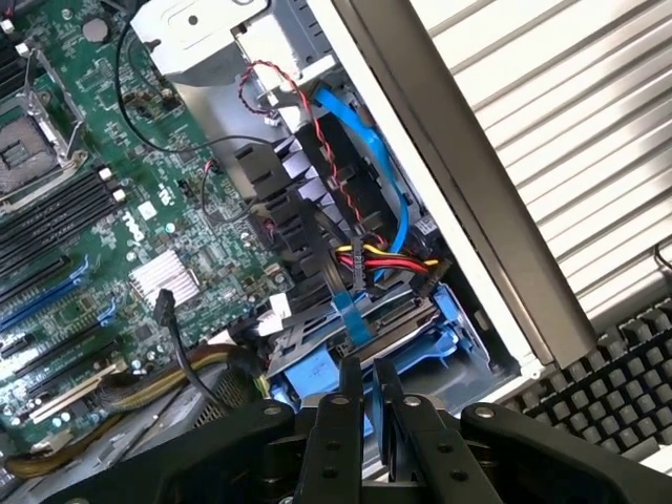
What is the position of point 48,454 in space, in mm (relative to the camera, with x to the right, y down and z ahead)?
(-225, 155, 320)

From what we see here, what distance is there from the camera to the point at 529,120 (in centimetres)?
38.4

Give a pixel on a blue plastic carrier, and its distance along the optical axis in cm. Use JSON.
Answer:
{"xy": [447, 305], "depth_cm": 22.3}

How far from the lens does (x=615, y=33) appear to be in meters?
0.375

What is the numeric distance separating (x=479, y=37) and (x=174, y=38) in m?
0.266

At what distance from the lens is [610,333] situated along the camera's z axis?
1.223 ft

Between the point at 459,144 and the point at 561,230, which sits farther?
the point at 561,230

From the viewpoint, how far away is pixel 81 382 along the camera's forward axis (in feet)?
1.169

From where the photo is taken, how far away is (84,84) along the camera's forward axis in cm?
34.7

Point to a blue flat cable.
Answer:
[352,314]

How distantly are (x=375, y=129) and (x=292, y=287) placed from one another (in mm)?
184

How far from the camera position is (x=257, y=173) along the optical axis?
0.281 meters

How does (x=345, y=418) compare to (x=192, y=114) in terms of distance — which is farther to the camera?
(x=192, y=114)

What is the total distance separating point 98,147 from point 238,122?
0.399 ft

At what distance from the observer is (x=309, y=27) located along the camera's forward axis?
0.268m

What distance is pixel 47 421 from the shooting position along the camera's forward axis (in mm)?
360

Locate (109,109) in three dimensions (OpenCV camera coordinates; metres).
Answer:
(-0.193, -0.125, 0.349)

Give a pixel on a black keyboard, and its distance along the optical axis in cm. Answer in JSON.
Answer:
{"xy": [620, 379], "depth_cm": 36.0}

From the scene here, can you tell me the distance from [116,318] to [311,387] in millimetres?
222

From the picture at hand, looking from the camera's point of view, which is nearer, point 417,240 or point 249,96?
point 417,240
